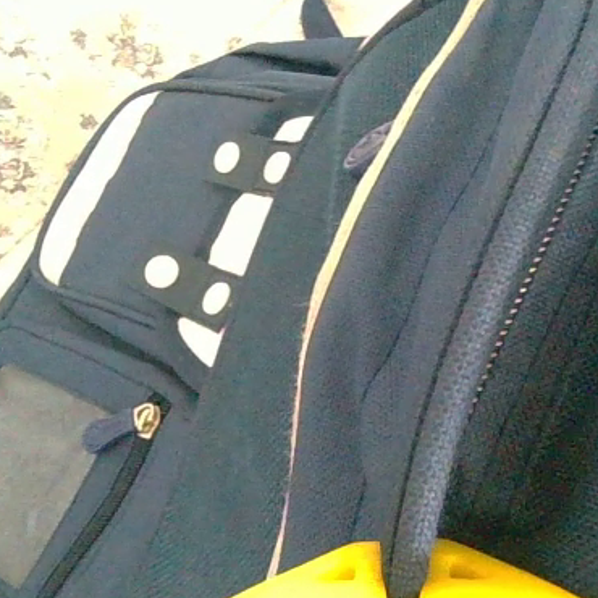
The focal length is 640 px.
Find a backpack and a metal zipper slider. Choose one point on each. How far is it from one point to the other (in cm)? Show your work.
Backpack: at (503, 275), depth: about 7.7 cm
Metal zipper slider: at (141, 421), depth: about 27.1 cm
Offset across the image: about 12.3 cm
Depth offset = 27.1 - 7.7 = 19.4 cm
Total distance = sqrt(offset across the image^2 + depth offset^2) = sqrt(12.3^2 + 19.4^2) = 23.0 cm
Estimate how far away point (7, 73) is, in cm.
36.5
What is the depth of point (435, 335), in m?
0.081
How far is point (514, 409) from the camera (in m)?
0.090
